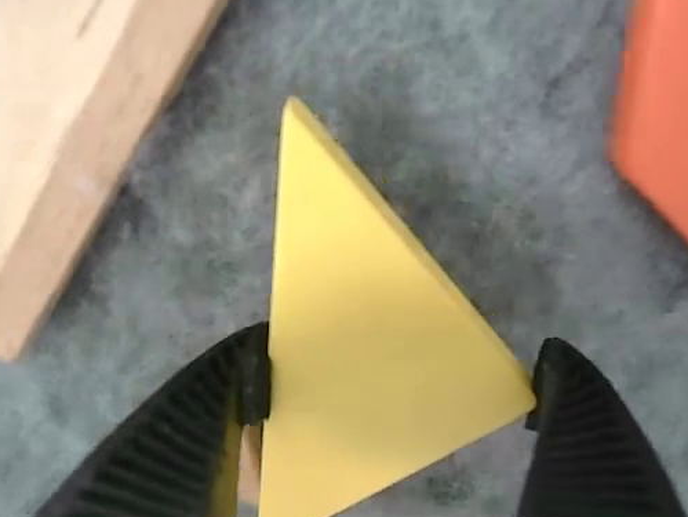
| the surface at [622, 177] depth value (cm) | 12 |
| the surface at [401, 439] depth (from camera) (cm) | 12 |
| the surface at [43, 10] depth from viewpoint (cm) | 11 |
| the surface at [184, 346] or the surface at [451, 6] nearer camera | surface at [451, 6] |
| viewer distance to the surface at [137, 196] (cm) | 12 |
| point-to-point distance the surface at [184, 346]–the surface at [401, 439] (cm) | 5 |
